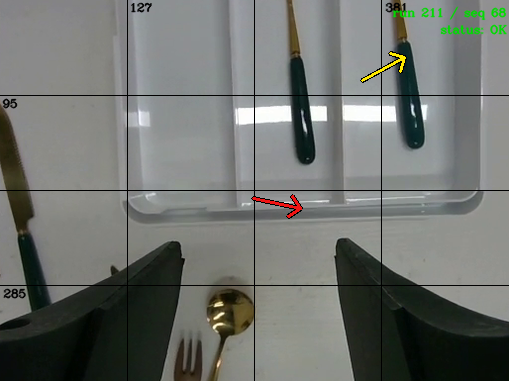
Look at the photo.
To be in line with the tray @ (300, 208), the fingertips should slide 3cm to the right.
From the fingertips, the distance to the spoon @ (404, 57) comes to 24cm.
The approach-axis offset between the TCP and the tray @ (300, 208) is 12cm.
